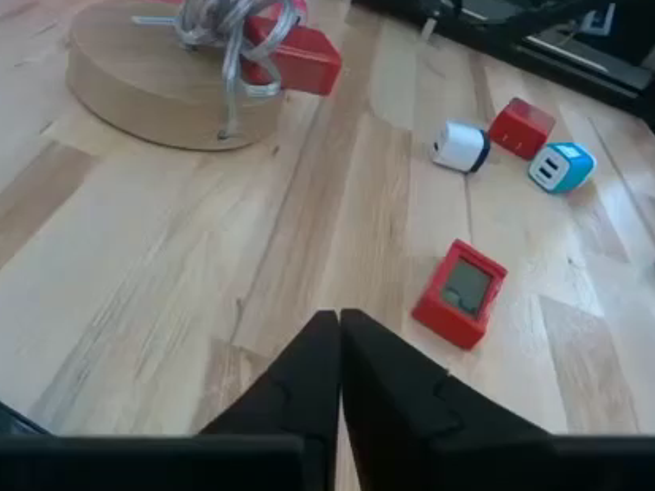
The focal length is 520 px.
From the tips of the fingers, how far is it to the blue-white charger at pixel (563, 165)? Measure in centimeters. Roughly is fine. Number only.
37
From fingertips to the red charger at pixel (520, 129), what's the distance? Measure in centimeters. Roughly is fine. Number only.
41
